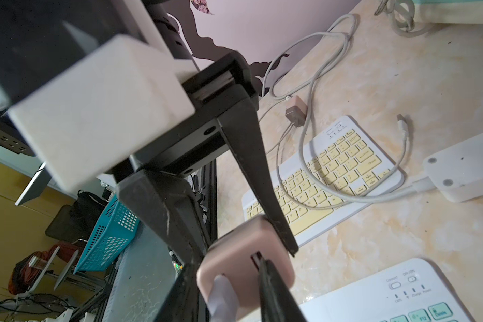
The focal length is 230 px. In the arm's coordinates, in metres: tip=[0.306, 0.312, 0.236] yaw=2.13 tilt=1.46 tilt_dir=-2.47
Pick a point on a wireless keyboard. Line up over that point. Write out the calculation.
Wireless keyboard: pixel (394, 315)
Going straight down, the gripper lands at: (244, 285)
Gap right in the image ≈ 0.008 m
Gap up in the image ≈ 0.042 m, after correcting for the viewing angle (in raw pixels, the point is below the landing spot)
Image right, in the arm's axes = (cos(yaw), sin(yaw)) = (cos(2.13), sin(2.13)) = (-0.531, 0.848)
Image up, in the arm's axes = (-sin(yaw), cos(yaw)) = (-0.848, -0.531)
Move = gap right * image right + gap up * image up = 0.008 * (-0.531, 0.848) + 0.042 * (-0.848, -0.531) = (-0.040, -0.016) m
Goal = tip + move = (0.306, 0.312) + (-0.040, -0.016) = (0.266, 0.296) m
Distance to move = sqrt((-0.040)^2 + (-0.016)^2) = 0.043 m
Lined up already (within 0.02 m)? 0.043 >= 0.02, so no
